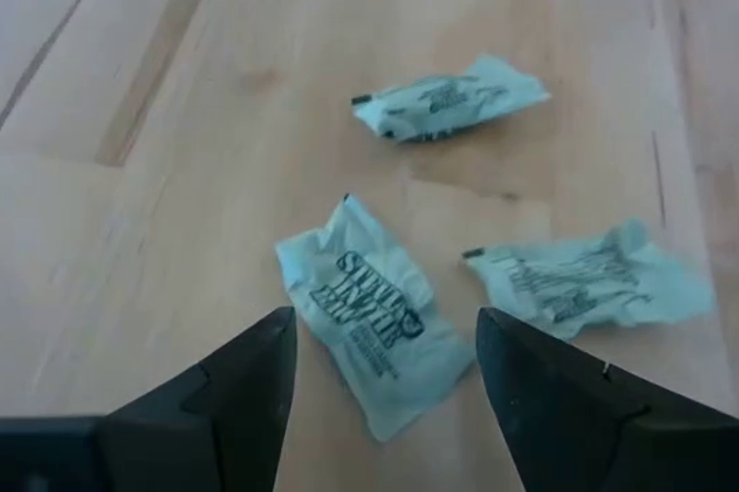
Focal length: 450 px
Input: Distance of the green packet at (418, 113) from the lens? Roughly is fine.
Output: About 13 cm.
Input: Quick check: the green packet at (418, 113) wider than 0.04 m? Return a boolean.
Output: False
